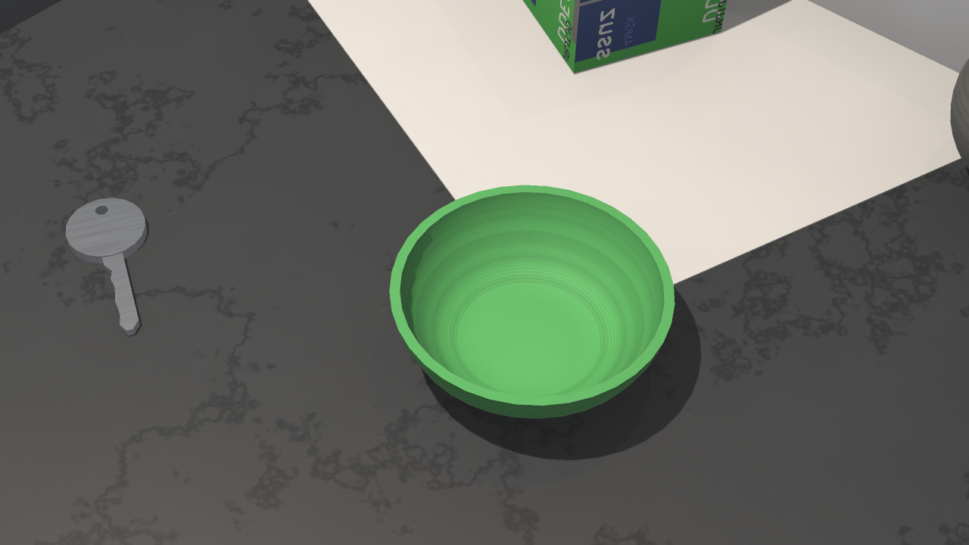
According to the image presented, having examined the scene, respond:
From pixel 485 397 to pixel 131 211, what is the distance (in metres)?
0.146

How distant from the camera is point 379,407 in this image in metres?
0.414

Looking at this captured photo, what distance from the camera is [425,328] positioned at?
0.419 metres

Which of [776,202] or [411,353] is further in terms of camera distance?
[776,202]

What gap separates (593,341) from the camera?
42.6cm

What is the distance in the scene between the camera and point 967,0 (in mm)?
492

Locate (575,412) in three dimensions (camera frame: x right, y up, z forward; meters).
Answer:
(0.025, -0.039, 0.392)

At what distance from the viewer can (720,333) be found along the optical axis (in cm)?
43.5

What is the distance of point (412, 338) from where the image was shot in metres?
0.395

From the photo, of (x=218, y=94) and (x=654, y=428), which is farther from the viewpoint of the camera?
(x=218, y=94)

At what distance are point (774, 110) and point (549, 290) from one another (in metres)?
0.120

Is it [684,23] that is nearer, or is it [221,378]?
[221,378]

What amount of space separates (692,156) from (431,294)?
0.372 feet

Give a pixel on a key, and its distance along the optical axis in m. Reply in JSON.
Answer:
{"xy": [110, 247], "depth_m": 0.448}

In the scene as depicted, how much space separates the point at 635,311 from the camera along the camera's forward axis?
0.423 m

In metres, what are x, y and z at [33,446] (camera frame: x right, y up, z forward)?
(-0.128, -0.049, 0.404)

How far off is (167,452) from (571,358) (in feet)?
0.394

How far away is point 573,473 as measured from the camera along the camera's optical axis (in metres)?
0.401
